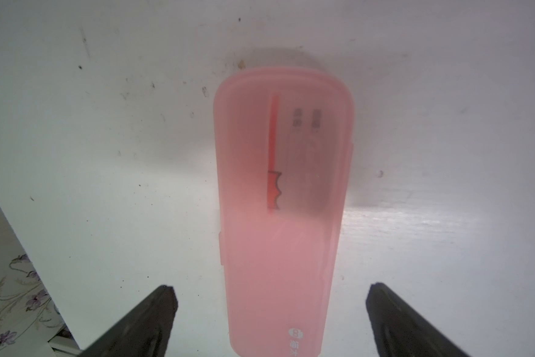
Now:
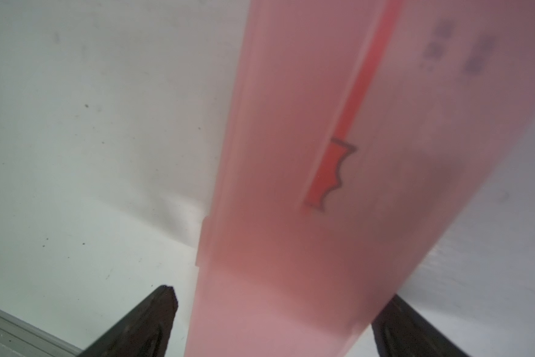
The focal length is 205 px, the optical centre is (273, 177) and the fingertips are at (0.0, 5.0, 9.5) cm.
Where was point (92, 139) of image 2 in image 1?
[145, 204]
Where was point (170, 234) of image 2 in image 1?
[203, 252]
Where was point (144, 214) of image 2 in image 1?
[184, 243]
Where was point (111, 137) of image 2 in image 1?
[156, 199]
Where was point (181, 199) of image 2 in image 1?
[205, 227]
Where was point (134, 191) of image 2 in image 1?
[175, 230]
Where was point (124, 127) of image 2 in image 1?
[163, 192]
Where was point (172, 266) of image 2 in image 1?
[208, 275]
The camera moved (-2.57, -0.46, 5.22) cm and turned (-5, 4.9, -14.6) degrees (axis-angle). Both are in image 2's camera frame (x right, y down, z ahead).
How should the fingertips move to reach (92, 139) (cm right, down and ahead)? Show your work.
In image 1: (145, 204)
Lens distortion: small
Corrected for the turn = (145, 204) rotated by (5, -4.9, 14.6) degrees = (119, 150)
Shift in x = 119 - 92 = 27 px
Pixels from centre = 119 - 273 = -154 px
Depth = (focal length * move right - pixels from centre * move ahead) / shift = (205 * (-2.57) - (-154) * 5.22) / 27 = (-526.85 - (-803.88)) / 27 = 277.03 / 27 = 10.3 cm
Right of the camera = (x - centre x) * depth / focal length = (92 - 273) * 10.3 / 205 = -9.1 cm
Down from the camera = (y - centre y) * depth / focal length = (139 - 177) * 10.3 / 205 = -1.9 cm
Offset = (right, down, depth) - fingertips = (-9.1, -1.9, 10.3) - (0.0, 5.0, 9.5) = (-9.1, -6.9, 0.8) cm
Would closing now pinch that exact spot? no
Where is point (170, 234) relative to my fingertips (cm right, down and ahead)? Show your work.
In image 1: (203, 252)
Lens distortion: small, but non-square pixels can throw off triangulation
Estimated depth ~ 11.2 cm
Right of the camera ~ -5.6 cm
Down from the camera ~ 2.9 cm
Offset = (right, down, depth) - fingertips = (-5.6, 2.9, 11.2) - (0.0, 5.0, 9.5) = (-5.6, -2.1, 1.7) cm
Would closing now pinch that exact spot? no
